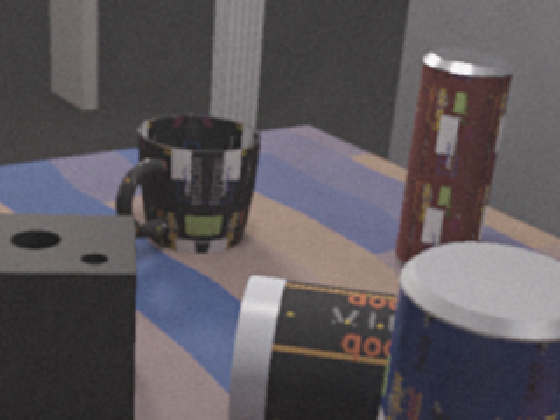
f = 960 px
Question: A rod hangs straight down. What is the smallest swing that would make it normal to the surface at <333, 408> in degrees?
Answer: 89

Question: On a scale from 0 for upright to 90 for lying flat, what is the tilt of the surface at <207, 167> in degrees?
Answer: 2

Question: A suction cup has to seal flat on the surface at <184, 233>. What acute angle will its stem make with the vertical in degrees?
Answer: 80

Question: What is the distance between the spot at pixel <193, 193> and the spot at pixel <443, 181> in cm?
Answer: 15.0

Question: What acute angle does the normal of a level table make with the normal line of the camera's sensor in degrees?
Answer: 69

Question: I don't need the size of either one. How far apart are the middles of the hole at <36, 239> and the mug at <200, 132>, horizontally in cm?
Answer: 20.3

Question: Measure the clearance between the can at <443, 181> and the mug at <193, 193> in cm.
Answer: 9.3

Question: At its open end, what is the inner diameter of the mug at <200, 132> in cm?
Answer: 7.3

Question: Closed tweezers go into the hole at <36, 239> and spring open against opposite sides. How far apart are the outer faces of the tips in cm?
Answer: 2.2

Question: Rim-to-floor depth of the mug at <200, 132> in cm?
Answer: 6.6

